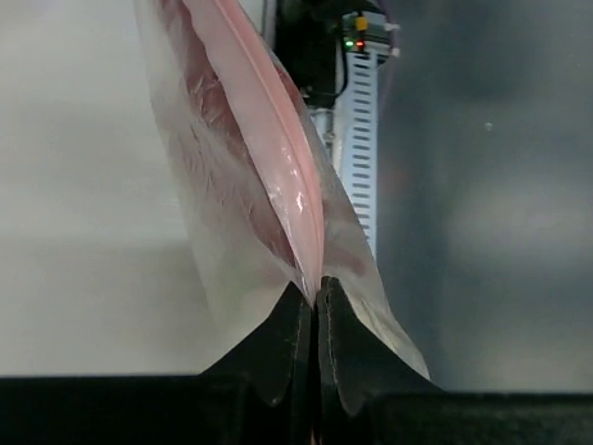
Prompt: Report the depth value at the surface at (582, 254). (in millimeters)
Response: about 571 millimeters

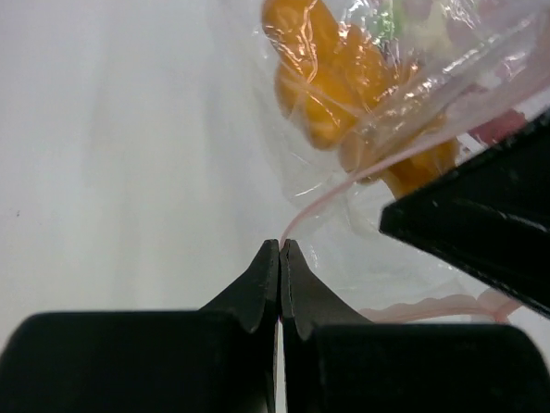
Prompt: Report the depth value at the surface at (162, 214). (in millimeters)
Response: about 340 millimeters

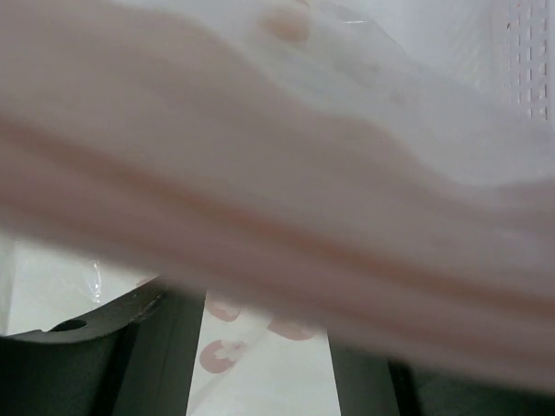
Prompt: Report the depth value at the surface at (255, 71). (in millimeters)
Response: about 240 millimeters

